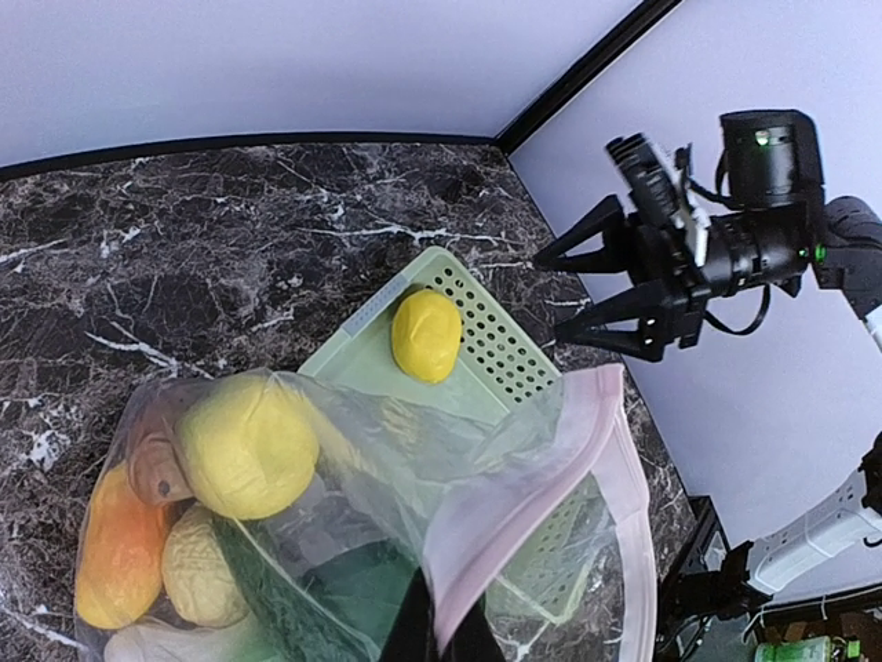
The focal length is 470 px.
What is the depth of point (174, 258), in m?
0.362
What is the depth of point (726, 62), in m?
0.510
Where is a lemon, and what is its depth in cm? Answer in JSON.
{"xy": [427, 324], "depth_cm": 41.2}
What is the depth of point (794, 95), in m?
0.457
